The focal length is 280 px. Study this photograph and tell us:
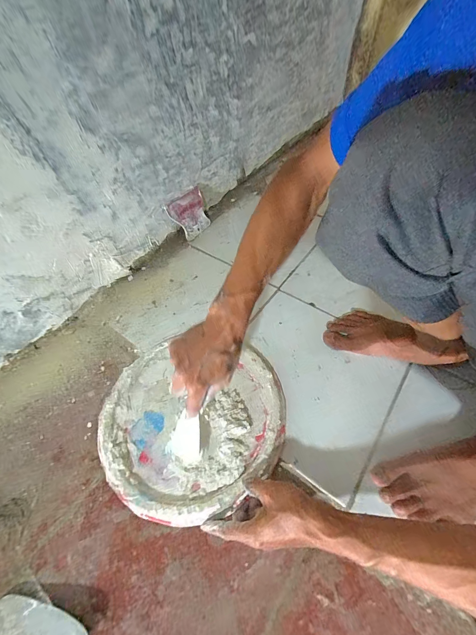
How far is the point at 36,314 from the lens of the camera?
1.820ft

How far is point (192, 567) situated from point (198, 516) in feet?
0.198

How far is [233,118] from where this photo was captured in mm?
750

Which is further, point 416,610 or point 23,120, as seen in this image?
point 23,120

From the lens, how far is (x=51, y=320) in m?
0.587

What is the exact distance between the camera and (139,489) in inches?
16.04

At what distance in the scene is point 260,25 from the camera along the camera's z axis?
0.682 meters

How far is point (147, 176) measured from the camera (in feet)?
2.007

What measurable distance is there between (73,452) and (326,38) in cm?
135.8

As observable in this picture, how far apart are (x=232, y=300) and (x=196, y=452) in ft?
0.776

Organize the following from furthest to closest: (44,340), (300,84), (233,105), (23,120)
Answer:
(300,84)
(233,105)
(44,340)
(23,120)

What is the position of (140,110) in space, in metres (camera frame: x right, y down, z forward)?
(-0.188, -0.402, 0.536)

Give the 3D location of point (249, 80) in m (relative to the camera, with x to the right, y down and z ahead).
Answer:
(0.031, -0.622, 0.727)

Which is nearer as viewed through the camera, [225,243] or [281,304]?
[281,304]

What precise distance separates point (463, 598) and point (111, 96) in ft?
2.597

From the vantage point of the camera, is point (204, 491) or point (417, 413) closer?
point (204, 491)

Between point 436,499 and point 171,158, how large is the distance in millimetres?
791

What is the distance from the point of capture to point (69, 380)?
0.545 m

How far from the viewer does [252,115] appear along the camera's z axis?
0.805m

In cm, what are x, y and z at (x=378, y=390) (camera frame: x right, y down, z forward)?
(25.0, 13.0, 49.2)

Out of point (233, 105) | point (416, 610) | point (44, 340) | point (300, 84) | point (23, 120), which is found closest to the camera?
point (416, 610)

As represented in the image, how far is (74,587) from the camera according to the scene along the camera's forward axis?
0.365 m

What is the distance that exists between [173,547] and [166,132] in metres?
0.754
